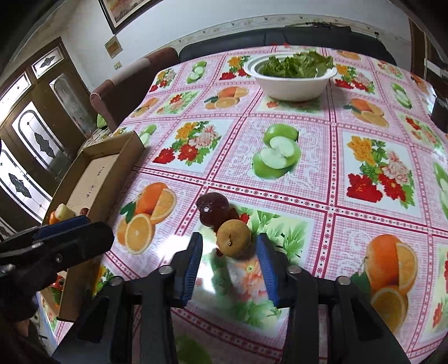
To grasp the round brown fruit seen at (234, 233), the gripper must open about 2.6 cm.
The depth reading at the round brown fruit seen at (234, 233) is 11.7 cm.
